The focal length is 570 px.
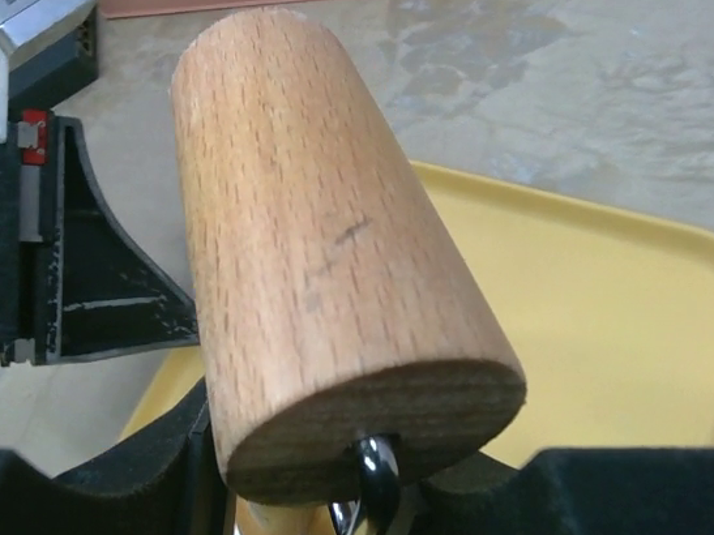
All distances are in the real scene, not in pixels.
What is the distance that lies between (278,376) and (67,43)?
17.99 inches

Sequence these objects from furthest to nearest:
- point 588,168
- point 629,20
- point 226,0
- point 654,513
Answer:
point 226,0
point 629,20
point 588,168
point 654,513

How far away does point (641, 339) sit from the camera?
21.5 cm

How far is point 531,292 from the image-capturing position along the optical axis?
0.773 ft

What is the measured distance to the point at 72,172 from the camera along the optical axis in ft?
0.701

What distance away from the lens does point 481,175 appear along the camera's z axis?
25.6 cm

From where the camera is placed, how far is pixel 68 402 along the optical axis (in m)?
0.304

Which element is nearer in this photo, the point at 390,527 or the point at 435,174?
the point at 390,527

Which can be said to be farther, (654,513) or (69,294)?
(69,294)

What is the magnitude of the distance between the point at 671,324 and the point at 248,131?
0.188m

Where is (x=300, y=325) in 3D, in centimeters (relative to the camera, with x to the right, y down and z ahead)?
(-0.7, 0.7, 6.6)

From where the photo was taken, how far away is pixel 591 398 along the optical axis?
8.38 inches

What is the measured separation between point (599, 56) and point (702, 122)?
0.056 m

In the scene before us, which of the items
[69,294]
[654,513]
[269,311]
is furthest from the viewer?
[69,294]

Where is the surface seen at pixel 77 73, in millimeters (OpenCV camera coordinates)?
(-216, -150, 417)

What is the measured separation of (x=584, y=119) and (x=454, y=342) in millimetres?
225

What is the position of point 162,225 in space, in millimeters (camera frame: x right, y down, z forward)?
(-117, -26, 331)

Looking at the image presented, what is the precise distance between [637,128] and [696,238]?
5.7cm

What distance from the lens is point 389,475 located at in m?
0.070

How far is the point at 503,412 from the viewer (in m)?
0.076

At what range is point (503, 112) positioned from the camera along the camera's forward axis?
0.276 meters

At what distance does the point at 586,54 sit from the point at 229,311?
0.849ft

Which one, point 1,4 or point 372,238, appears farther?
point 1,4
